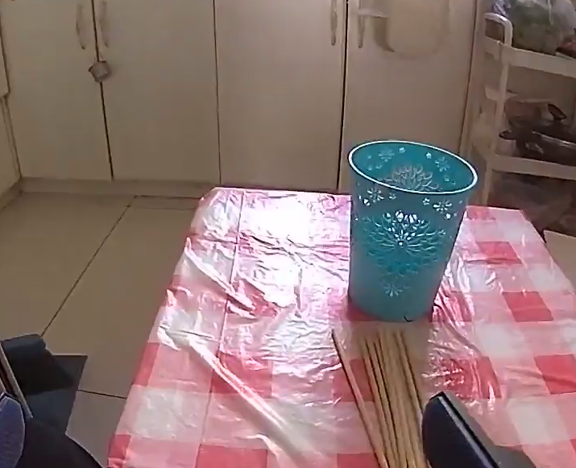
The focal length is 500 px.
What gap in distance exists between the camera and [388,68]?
134.4 cm

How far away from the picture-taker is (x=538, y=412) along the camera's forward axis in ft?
1.32

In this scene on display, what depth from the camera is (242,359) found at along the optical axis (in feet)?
1.50

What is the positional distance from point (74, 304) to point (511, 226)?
1.00 meters

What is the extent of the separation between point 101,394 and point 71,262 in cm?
50.7

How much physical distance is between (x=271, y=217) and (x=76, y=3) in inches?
42.19

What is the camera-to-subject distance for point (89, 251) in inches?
53.39

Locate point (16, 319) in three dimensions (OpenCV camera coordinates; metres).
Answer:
(-0.671, 0.211, 1.089)

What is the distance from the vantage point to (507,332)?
0.50 meters

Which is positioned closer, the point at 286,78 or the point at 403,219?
the point at 403,219

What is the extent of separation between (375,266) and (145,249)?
3.341ft

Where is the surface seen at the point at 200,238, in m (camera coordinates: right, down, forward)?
(-0.112, 0.006, 0.632)

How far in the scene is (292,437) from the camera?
14.93 inches

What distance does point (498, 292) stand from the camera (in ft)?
1.86

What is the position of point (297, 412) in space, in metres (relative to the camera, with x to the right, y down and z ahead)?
(0.011, 0.151, 0.403)

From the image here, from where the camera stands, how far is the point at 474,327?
1.677 feet

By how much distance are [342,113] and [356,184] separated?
1015mm

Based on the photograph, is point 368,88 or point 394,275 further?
point 368,88

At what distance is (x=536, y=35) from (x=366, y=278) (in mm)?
907

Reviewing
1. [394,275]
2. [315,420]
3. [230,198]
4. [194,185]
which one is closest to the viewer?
[315,420]

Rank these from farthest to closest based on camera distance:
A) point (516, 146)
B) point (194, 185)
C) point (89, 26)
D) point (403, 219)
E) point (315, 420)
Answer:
1. point (194, 185)
2. point (89, 26)
3. point (516, 146)
4. point (403, 219)
5. point (315, 420)

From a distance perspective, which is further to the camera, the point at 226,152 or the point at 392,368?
the point at 226,152

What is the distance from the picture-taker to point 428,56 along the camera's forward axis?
1.32 m
